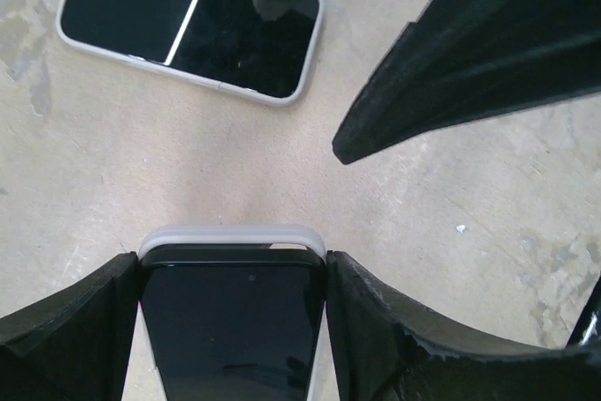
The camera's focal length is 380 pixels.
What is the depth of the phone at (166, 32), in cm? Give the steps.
Real span ≈ 15.1 cm
Opposite edges: (56, 20), (312, 50)
Span in pixels = √((312 − 56)² + (50 − 20)²) = 258 px
Depth = focal length × real span ÷ span in pixels = 380 × 15.1 ÷ 258 = 22.2 cm
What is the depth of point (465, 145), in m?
0.240
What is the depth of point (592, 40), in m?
0.087
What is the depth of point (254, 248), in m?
0.137
